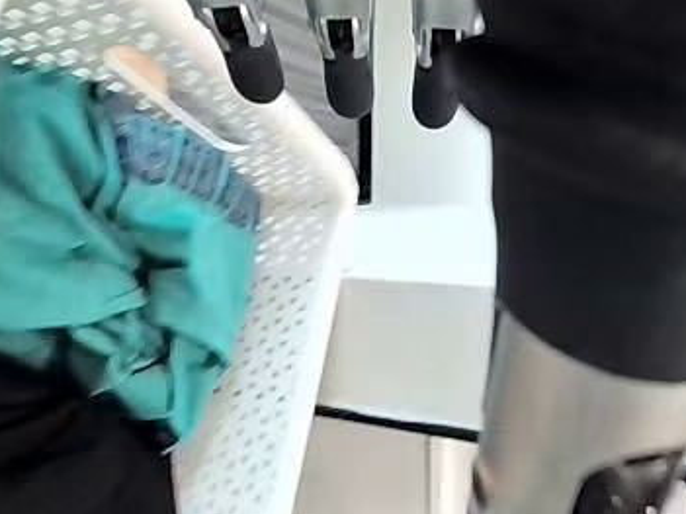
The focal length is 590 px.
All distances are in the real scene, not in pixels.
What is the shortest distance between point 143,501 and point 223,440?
0.167 ft

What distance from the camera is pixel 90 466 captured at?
0.323m

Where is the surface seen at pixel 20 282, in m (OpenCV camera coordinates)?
(-0.136, 0.010, 0.274)

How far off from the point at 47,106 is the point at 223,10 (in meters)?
0.171

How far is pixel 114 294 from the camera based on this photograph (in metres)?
0.300

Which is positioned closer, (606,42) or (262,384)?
(606,42)

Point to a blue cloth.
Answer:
(182, 161)

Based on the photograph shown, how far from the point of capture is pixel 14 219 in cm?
26.6

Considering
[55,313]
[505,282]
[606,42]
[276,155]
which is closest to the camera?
[606,42]

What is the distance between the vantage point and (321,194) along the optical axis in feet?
1.286

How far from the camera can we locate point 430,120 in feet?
0.546

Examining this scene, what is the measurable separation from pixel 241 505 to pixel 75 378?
0.380 ft

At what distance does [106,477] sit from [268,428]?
8.5cm

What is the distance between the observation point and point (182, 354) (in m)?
0.335

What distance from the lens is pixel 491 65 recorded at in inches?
2.18

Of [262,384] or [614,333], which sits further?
[262,384]

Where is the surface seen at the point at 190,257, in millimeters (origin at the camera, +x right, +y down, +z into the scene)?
(-80, -1, 327)

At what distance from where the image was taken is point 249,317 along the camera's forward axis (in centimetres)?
38.9
